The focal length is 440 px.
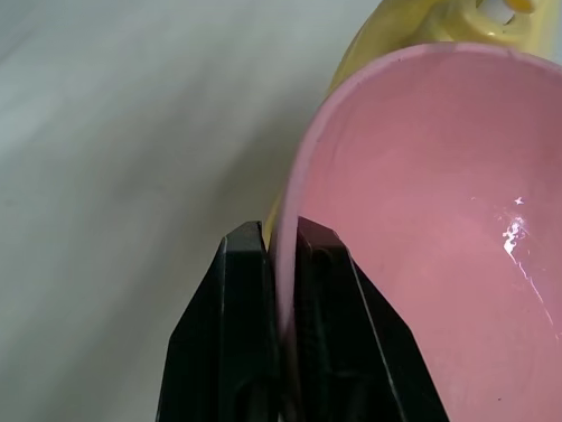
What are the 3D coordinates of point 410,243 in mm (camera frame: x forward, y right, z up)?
(136, 39, -10)

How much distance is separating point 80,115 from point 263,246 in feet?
0.781

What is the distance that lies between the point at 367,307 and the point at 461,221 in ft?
0.285

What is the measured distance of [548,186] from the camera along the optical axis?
0.139m

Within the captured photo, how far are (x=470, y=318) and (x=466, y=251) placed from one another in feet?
0.067

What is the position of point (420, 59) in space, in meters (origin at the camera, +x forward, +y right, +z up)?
(0.099, 0.031, 0.034)

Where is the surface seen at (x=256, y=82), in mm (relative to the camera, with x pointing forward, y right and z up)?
(311, -17, 92)

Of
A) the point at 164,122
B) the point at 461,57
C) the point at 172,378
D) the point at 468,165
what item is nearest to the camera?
the point at 172,378

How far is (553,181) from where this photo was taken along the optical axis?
0.139 meters

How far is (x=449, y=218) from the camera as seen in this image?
0.461ft

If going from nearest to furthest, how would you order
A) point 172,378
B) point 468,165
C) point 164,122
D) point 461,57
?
point 172,378 < point 461,57 < point 468,165 < point 164,122

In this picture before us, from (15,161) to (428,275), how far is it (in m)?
0.231

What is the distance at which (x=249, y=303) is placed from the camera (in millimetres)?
65

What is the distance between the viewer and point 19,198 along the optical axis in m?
0.237

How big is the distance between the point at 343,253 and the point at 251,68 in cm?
26.8

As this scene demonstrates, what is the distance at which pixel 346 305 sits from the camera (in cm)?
6.7

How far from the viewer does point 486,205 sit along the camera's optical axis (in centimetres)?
14.3

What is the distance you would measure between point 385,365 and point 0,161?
25.7 centimetres

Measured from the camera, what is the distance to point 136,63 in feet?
0.971

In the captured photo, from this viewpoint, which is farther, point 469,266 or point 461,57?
point 469,266

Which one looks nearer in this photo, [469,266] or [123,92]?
[469,266]

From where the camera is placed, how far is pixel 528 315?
142 mm
